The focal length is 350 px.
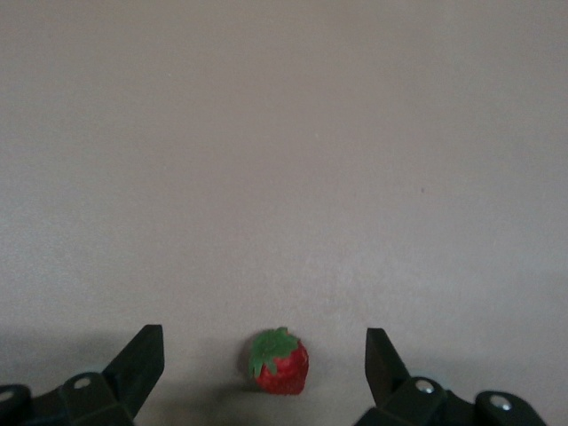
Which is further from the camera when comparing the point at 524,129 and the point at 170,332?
the point at 524,129

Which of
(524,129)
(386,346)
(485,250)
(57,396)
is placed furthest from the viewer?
(524,129)

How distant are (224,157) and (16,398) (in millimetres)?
157

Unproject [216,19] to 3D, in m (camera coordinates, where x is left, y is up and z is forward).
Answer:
(0.051, 0.143, 0.247)

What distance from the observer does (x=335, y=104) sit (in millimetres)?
249

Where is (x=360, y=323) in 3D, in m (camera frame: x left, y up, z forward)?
(-0.045, -0.065, 0.209)

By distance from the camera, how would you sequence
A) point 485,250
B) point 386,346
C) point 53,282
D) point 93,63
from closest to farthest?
point 386,346 → point 53,282 → point 93,63 → point 485,250

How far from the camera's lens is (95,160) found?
20.1 centimetres

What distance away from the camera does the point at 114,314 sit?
181 mm

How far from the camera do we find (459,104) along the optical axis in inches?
10.86

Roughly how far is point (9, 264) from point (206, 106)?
14.2cm

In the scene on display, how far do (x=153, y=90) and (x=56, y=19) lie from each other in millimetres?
77

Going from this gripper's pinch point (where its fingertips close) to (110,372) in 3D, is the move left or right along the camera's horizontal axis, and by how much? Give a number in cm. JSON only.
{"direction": "left", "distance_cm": 4.9}

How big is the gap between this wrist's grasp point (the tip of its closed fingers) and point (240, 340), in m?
0.032

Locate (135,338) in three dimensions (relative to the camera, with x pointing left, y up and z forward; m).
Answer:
(0.059, -0.048, 0.134)

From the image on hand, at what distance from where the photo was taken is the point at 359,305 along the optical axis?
0.212m

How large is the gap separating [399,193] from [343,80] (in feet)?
0.310

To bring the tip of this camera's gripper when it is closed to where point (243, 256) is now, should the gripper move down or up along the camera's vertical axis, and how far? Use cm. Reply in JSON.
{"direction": "up", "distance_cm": 3.8}

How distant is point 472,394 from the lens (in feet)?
0.696

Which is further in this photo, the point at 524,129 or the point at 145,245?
the point at 524,129

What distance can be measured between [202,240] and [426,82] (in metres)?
0.215

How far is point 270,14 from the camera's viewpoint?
0.259 m

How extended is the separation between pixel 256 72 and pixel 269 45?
26 millimetres

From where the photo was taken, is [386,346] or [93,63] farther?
[93,63]

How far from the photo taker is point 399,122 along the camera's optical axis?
258 mm

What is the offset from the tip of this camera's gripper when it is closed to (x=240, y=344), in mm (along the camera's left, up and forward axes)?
(15, -9, 27)

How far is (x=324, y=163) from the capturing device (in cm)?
23.4
